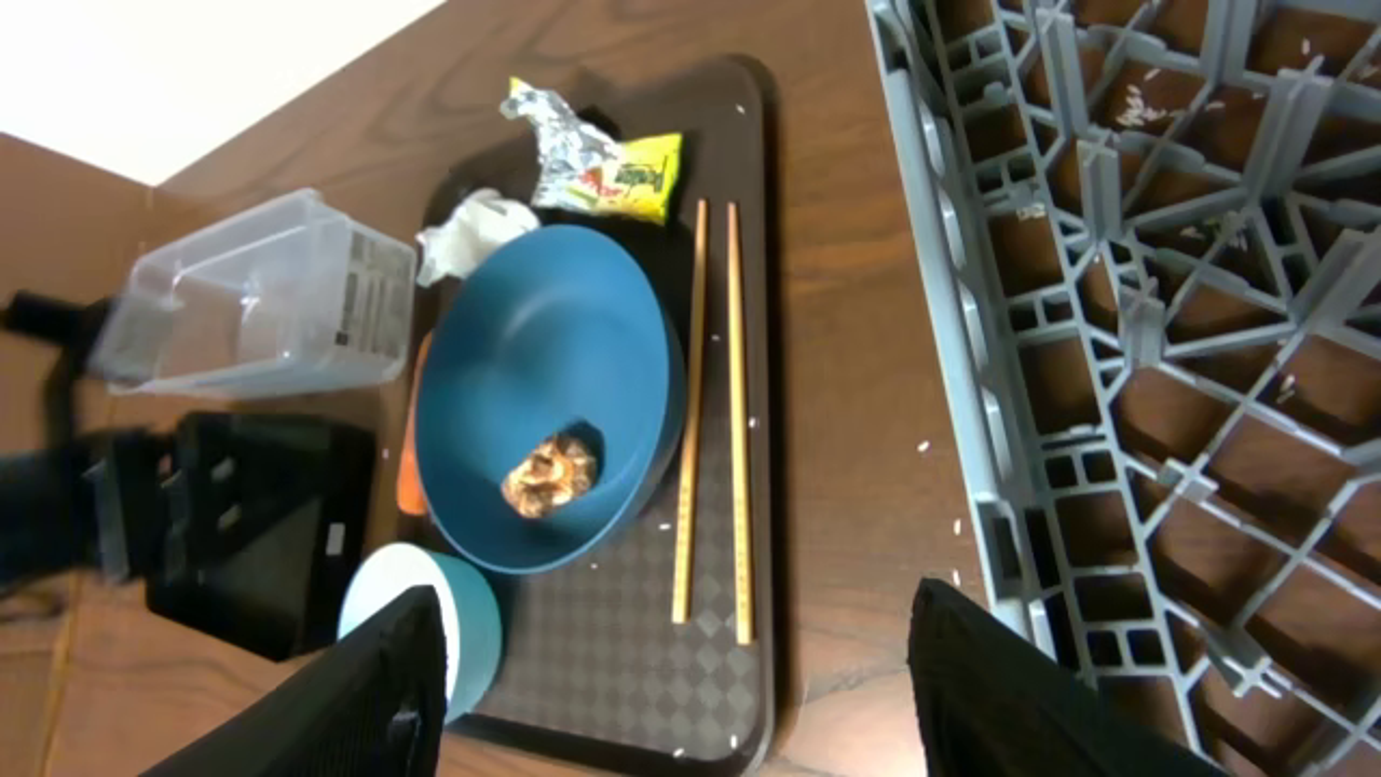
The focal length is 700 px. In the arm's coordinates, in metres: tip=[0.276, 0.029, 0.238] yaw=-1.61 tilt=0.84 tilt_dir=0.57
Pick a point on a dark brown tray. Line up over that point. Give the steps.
Dark brown tray: at (626, 693)
Spot straight below the gripper: (1002, 579)
Error right in the image ≈ -0.198 m
Error up in the image ≈ -0.066 m
Image right, in the arm's axes = (cos(yaw), sin(yaw)) = (cos(-1.61), sin(-1.61)) = (-0.039, -0.999)
Image up, in the arm's axes = (-sin(yaw), cos(yaw)) = (0.999, -0.039)
Move = error right × image right + error up × image up = -0.198 × (-0.039, -0.999) + (-0.066) × (0.999, -0.039) = (-0.058, 0.200) m
New position = tip + move = (0.276, 0.029) + (-0.058, 0.200) = (0.218, 0.229) m
Length of the move = √((-0.058)² + 0.200²) = 0.208 m
Lined up to begin with (within 0.02 m)? 0.208 ≥ 0.02, so no
